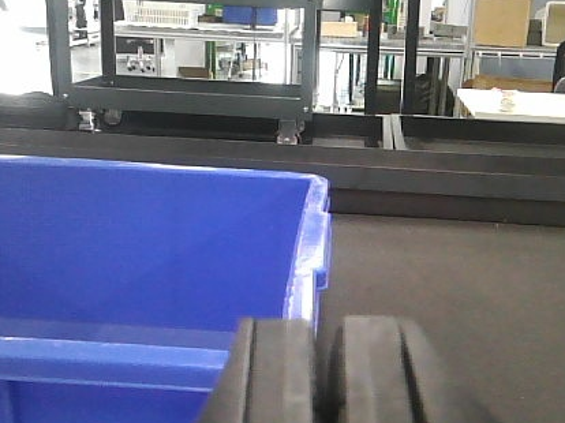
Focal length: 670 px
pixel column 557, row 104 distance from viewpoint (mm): 2494
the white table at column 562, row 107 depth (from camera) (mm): 2460
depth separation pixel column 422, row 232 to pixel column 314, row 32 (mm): 691
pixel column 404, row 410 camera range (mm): 88
